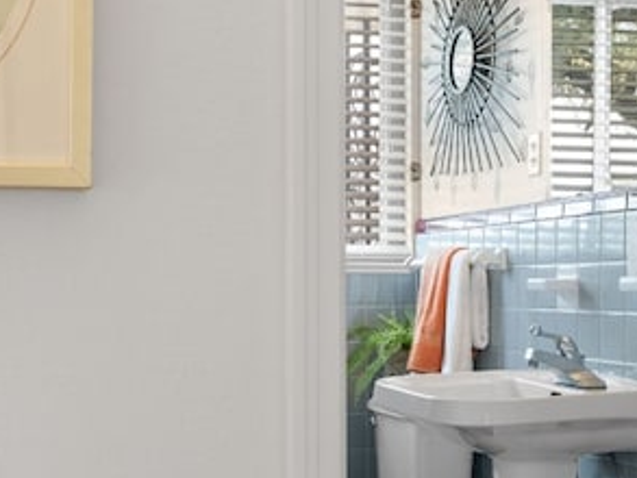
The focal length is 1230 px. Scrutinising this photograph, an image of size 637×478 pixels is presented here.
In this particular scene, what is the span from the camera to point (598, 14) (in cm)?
323

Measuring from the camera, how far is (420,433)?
372 centimetres

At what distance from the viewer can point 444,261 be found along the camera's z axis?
389 centimetres

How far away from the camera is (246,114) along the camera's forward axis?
1.37 meters

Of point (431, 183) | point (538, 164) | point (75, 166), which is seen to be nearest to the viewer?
point (75, 166)

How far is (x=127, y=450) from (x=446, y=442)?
2.54m

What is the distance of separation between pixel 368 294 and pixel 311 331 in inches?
118

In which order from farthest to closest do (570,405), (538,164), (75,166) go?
(538,164) > (570,405) > (75,166)

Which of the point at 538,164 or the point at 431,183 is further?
the point at 431,183

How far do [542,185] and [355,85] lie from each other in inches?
45.8

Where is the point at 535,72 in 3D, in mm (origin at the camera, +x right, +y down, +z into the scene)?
(614, -471, 3566)

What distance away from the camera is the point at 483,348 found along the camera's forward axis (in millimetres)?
3830

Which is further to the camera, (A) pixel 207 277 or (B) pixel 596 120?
(B) pixel 596 120

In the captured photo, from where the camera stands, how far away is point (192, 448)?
1.34 meters

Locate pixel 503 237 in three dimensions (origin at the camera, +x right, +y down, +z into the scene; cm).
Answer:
(55, 0, 375)

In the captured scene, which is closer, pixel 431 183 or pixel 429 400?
pixel 429 400

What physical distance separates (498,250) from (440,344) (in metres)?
0.36

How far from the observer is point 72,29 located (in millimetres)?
1287

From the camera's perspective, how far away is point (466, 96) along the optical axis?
4.02 meters

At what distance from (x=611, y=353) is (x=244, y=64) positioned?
78.8 inches

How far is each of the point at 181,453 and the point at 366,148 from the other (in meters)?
3.19

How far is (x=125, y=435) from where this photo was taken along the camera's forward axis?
1.32 meters

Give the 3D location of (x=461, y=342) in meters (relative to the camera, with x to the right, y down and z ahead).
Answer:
(0.44, 0.32, 3.78)
